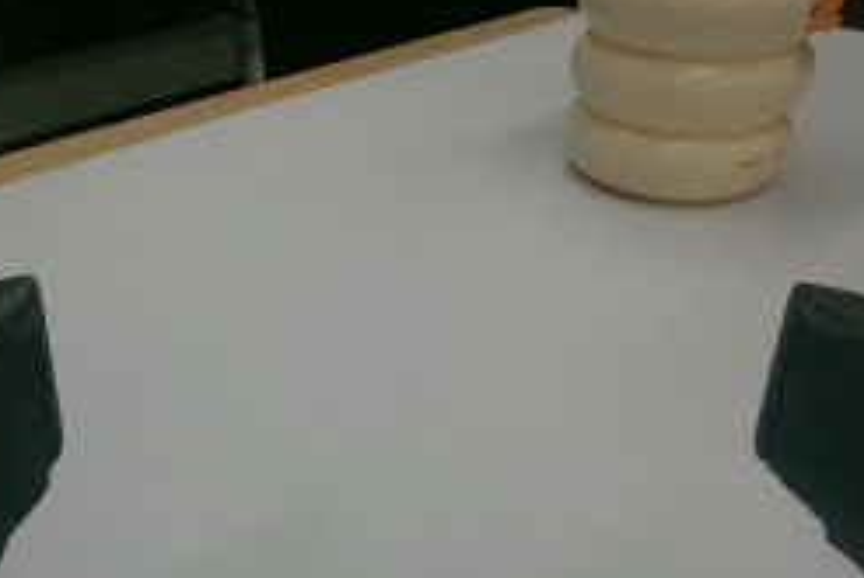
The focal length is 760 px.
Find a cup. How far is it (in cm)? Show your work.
Position in the image: (704, 5)
Opposite edges: (575, 54), (808, 77)
Size in pixels = √((808 - 575)² + (77 - 54)²) = 234 px
Physical size ≈ 9.6 cm
Distance = focal length · physical size / size in pixels = 760 · 9.6 / 234 = 31.2 cm
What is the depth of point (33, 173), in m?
0.452
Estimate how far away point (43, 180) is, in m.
0.411
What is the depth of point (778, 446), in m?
0.088
